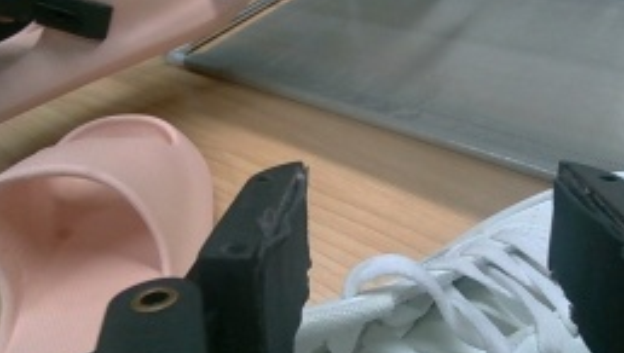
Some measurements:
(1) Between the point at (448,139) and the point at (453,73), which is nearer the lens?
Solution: The point at (448,139).
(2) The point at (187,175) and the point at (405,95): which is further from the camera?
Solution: The point at (405,95).
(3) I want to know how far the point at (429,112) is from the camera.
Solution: 36.2 centimeters.
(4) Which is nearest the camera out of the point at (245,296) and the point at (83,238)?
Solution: The point at (245,296).
